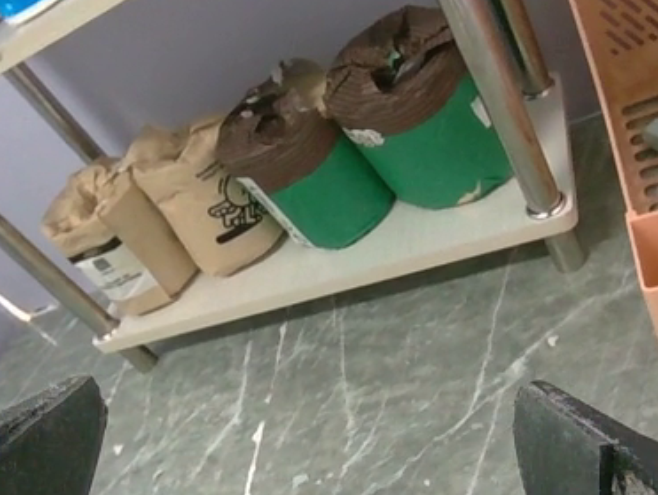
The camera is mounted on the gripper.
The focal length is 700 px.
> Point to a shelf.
375,254
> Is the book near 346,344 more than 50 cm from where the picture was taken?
This image doesn't seem to have a book in it.
